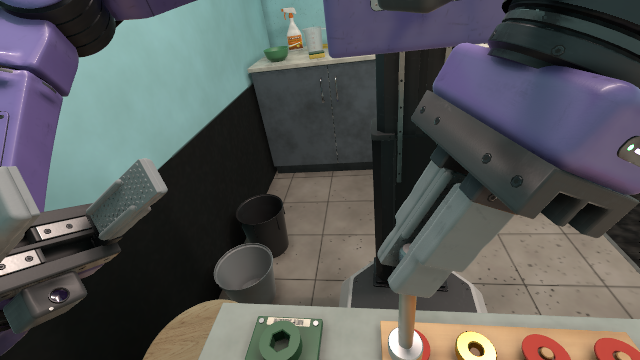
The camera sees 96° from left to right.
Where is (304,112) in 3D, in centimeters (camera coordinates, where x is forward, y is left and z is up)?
(188.7, 10.1, 44.0)

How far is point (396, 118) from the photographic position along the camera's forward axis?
0.684 meters

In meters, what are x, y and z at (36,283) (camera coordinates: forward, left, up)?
(0.194, 0.190, -0.069)

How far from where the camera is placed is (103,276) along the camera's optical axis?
0.792 m

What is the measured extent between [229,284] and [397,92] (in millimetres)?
1115

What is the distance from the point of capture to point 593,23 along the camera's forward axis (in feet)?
0.316

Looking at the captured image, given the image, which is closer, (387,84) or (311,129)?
(387,84)

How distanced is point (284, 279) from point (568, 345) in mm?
1242

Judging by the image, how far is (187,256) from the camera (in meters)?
1.152

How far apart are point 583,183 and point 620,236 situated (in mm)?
1851

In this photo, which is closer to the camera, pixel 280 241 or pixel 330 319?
pixel 330 319

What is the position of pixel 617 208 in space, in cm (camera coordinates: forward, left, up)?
(10.9, -11.2, -1.1)

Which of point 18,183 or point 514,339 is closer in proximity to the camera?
point 18,183

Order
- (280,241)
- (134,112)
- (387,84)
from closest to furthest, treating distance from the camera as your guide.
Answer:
1. (387,84)
2. (134,112)
3. (280,241)

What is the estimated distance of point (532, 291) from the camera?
1197 millimetres

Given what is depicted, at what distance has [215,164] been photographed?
1385mm

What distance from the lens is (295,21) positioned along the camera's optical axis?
211.5 cm

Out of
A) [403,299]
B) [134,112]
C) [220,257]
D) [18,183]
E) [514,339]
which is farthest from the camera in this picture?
[220,257]

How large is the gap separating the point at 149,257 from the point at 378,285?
2.563 ft

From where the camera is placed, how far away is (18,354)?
599 millimetres

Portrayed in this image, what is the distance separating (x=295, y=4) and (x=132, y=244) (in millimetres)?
1898

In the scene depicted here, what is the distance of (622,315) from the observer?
1.075 m

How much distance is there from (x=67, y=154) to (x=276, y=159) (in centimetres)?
144.3
